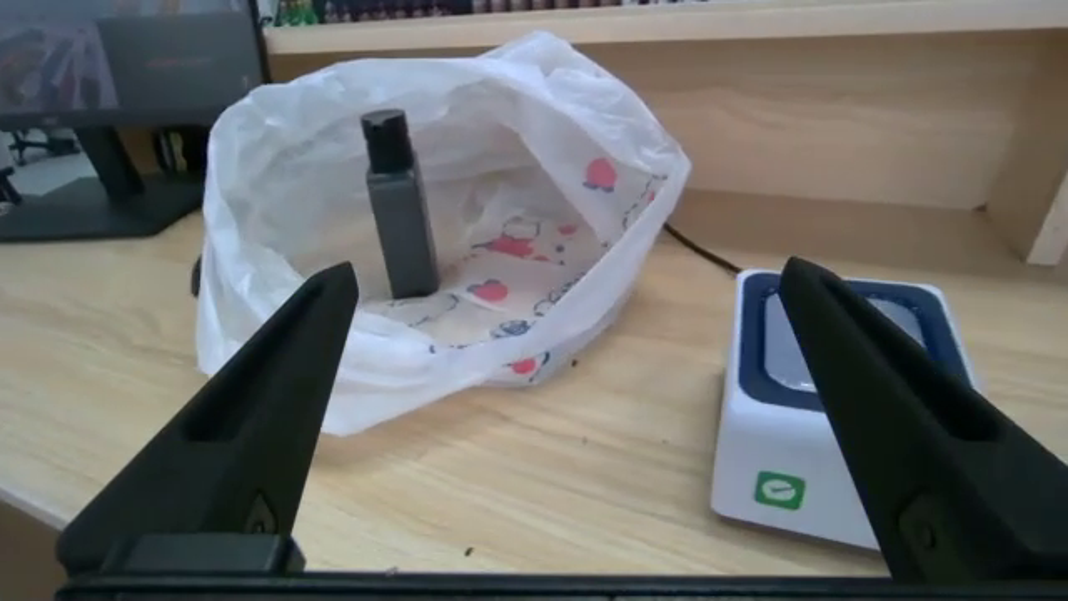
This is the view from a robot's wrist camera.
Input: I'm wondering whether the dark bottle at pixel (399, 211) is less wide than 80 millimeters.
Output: Yes.
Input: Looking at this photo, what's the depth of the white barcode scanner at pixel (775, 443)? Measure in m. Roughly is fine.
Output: 0.22
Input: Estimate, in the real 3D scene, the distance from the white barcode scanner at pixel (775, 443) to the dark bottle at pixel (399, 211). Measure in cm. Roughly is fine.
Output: 28
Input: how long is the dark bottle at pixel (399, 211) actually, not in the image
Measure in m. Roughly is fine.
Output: 0.13
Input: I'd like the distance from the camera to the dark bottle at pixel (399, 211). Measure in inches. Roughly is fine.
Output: 15
